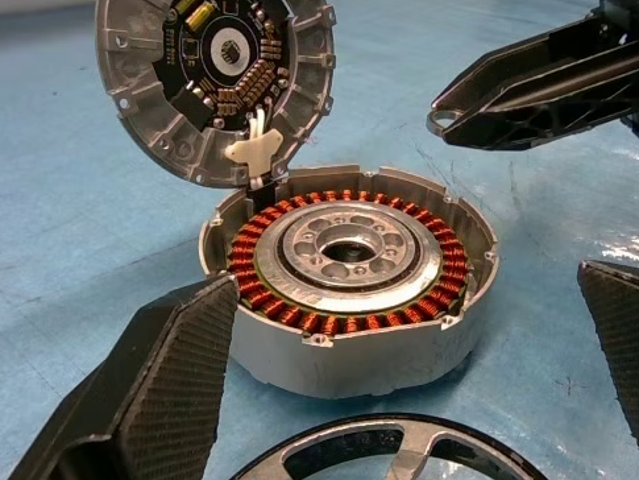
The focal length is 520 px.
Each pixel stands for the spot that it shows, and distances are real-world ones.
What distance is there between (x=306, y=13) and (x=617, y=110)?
0.115 m

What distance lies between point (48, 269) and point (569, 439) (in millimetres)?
191

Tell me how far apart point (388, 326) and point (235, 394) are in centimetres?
5.3

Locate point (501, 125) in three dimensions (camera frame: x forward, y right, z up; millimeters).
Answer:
(176, 64, 40)

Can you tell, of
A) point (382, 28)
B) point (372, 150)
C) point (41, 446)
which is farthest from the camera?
point (382, 28)

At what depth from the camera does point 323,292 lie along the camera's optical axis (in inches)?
6.01

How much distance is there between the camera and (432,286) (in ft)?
0.514

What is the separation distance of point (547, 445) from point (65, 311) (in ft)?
0.534

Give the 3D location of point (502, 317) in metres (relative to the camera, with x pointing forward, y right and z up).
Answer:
(0.189, 0.068, -0.029)

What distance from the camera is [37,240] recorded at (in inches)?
8.58

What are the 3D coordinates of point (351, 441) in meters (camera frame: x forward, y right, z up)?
(0.134, 0.008, -0.051)

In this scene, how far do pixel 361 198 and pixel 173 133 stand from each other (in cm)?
7.2

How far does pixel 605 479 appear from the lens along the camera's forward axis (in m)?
0.139

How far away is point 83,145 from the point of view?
283 millimetres

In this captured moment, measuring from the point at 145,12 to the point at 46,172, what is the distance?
5.70 inches

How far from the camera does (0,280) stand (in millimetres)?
199

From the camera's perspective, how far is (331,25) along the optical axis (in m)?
0.193

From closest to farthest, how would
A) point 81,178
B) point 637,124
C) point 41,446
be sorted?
point 41,446 < point 637,124 < point 81,178

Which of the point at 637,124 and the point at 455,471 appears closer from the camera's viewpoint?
the point at 455,471

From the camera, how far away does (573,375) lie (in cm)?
16.7

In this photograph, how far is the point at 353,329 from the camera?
0.142m

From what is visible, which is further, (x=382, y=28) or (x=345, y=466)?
(x=382, y=28)

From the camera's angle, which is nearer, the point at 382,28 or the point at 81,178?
the point at 81,178
